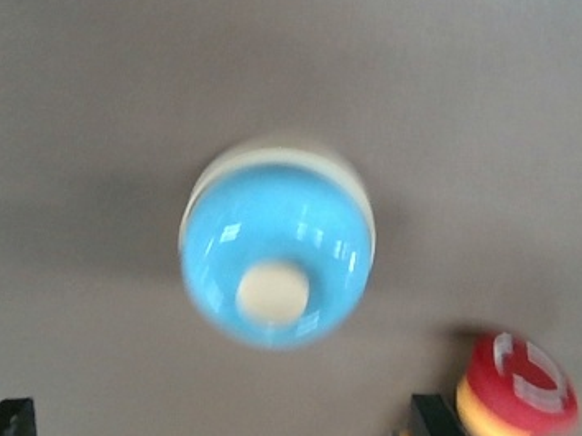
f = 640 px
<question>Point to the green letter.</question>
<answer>I don't see any green letter in this image.</answer>
